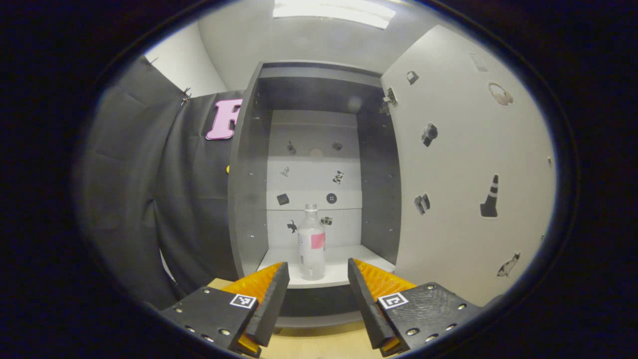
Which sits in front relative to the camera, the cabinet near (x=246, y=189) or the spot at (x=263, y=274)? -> The spot at (x=263, y=274).
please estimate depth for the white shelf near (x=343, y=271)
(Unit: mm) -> 339 mm.
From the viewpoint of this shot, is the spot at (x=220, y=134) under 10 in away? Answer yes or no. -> No.
